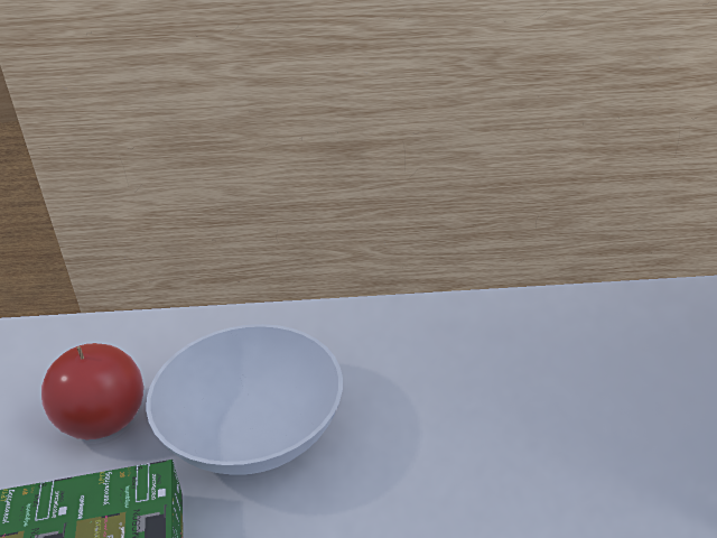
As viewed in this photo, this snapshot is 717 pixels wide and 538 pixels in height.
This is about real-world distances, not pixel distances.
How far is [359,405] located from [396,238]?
417mm

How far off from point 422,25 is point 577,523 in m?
0.54

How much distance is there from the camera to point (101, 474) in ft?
1.74

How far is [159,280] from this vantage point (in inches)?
40.80

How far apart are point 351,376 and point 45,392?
0.23 metres

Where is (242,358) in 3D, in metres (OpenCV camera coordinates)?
(-0.091, 0.070, 0.637)

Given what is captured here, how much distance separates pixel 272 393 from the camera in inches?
24.75

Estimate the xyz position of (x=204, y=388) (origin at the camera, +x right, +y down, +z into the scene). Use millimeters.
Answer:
(-118, 91, 623)

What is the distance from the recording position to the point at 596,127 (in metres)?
0.93

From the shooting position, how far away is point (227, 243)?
1006 millimetres

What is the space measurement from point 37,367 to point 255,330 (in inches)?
7.49

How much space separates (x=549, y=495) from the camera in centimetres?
54.5

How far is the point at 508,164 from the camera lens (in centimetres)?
95.2

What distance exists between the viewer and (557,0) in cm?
83.8
